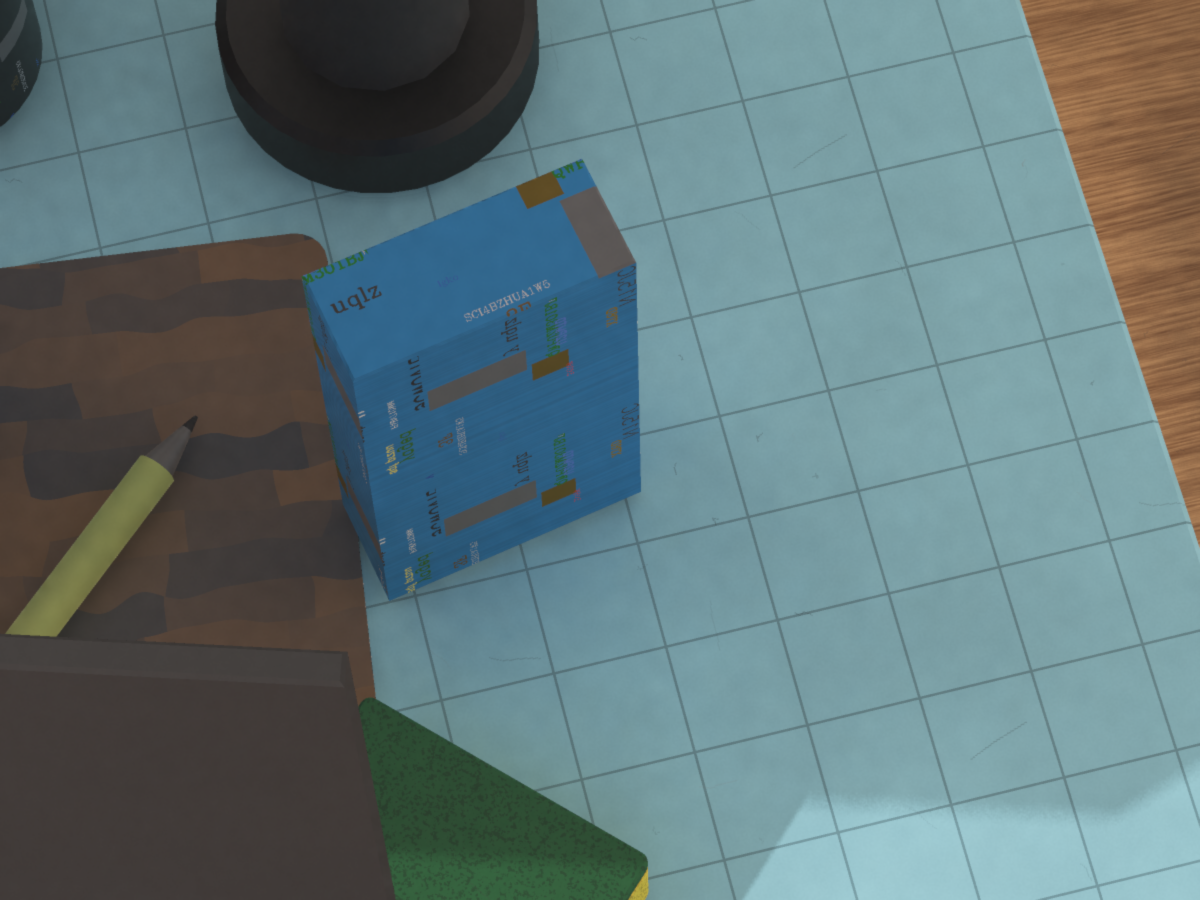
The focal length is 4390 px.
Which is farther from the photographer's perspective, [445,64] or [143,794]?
[445,64]

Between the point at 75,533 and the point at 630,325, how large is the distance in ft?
0.74

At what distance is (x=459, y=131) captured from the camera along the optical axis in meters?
1.46

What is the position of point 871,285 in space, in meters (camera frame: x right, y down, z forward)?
(0.091, -0.055, 1.467)

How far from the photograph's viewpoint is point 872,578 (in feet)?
4.67

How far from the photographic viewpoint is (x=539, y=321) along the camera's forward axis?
1.28 metres

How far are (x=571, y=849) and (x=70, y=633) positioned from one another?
18.7cm

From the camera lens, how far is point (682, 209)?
1479 millimetres

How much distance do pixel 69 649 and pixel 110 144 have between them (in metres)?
0.59

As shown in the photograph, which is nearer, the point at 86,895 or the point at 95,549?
the point at 86,895

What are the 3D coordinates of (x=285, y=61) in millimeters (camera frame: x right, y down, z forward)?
(-105, -130, 1465)

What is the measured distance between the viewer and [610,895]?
53.05 inches

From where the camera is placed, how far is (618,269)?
1277 mm

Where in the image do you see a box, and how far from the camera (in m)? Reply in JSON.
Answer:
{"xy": [481, 377], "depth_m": 1.301}

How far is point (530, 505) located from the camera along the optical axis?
1404mm

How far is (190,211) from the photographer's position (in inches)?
58.35

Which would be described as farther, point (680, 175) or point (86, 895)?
point (680, 175)

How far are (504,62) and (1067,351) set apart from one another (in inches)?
8.28
